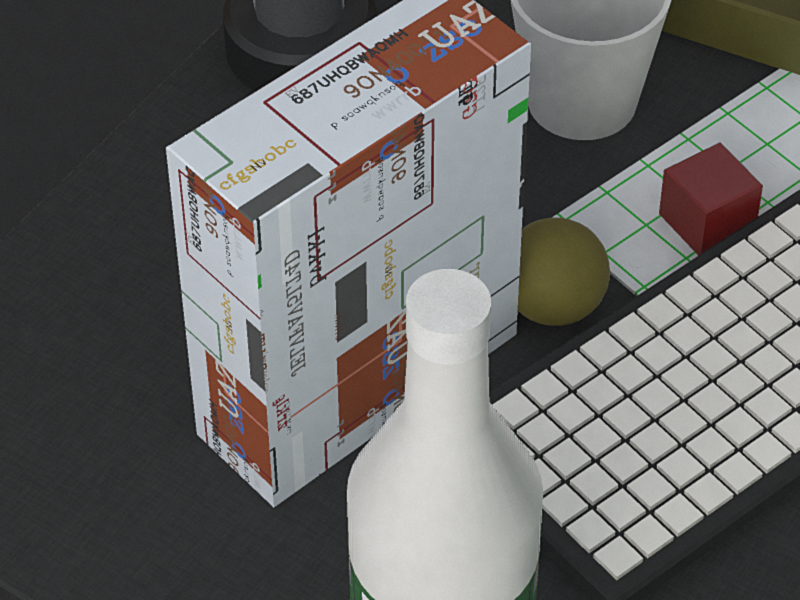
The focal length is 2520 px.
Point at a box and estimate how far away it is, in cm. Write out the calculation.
Location: (345, 230)
Edges: (188, 349), (527, 108)
Apparent span = sqrt((527 - 188)^2 + (349 - 108)^2) = 416 px
Real span: about 19.2 cm
Distance = focal length * real span / apparent span = 2520 * 19.2 / 416 = 116.3 cm
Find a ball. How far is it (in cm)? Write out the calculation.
Location: (561, 271)
Edges: (561, 325), (567, 219)
Apparent span = sqrt((567 - 561)^2 + (325 - 219)^2) = 106 px
Real span: about 5.2 cm
Distance = focal length * real span / apparent span = 2520 * 5.2 / 106 = 123.6 cm
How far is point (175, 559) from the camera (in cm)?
118.1
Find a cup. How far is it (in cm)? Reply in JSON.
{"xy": [588, 71], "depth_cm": 129.9}
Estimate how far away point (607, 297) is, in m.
1.282
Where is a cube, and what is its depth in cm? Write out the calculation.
Location: (709, 197)
Edges: (667, 221), (747, 169)
Apparent span = sqrt((747 - 667)^2 + (221 - 169)^2) = 95 px
Real span: about 5.0 cm
Distance = focal length * real span / apparent span = 2520 * 5.0 / 95 = 132.6 cm
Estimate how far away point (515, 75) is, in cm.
111.6
